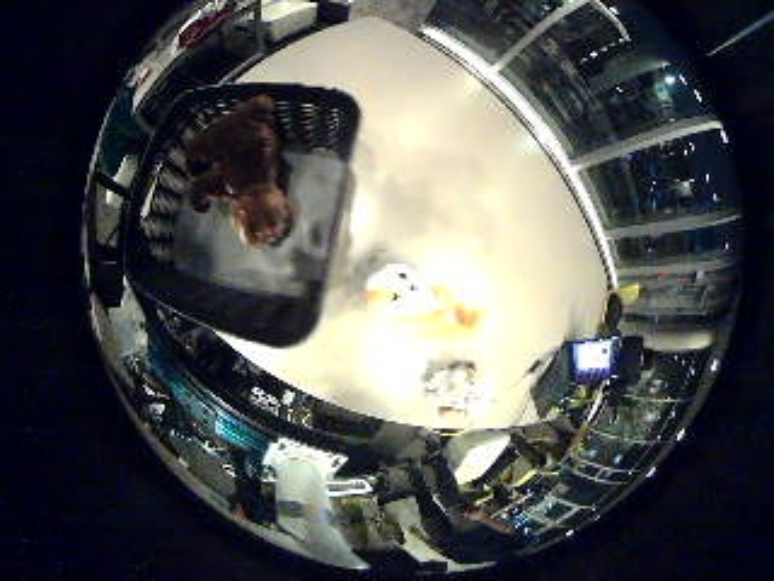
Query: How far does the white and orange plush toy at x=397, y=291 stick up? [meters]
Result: Its top is 0.084 m up.
